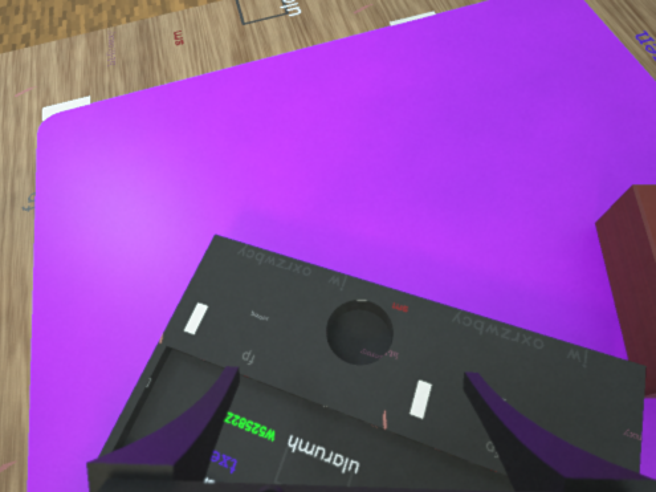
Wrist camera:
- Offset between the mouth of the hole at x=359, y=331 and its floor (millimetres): 15
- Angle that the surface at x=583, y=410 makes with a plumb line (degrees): 90
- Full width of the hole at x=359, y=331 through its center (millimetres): 31
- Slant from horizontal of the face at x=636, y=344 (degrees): 90
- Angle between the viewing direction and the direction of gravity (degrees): 27
